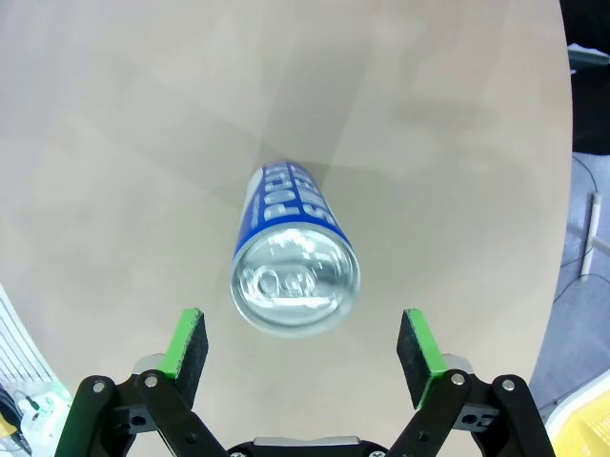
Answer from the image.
Operator: The point at (160, 317) is how far from the camera? Tell me briefly.
Robot: The point at (160, 317) sits about 28.2cm away.
Operator: In this picture, how far from the camera is the point at (317, 405)? Tell me briefly.
Robot: I'd say 34.7cm.
Operator: How far is the point at (518, 189) from where the picture was taken? Tell me briefly.
Robot: I'd estimate 27.2cm.
Operator: How far is the point at (161, 240) from where the picture was taken? Tell me briefly.
Robot: It's roughly 25.5cm from the lens.
Operator: Please report the distance between the lens and the point at (597, 302). Tell me briefly.
Robot: The depth is 159.6cm.
Operator: What's the z-distance of the point at (270, 319) from the camera? Tell me briefly.
Robot: 13.7cm, roughly.
Operator: In three-dimensional space, how far apart are the point at (66, 97) and the point at (160, 317)? Tell me briefly.
Robot: Looks like 20.3cm.
Operator: Could you estimate how far the point at (66, 97) is from the camera? Tell me briefly.
Robot: Looks like 20.2cm.
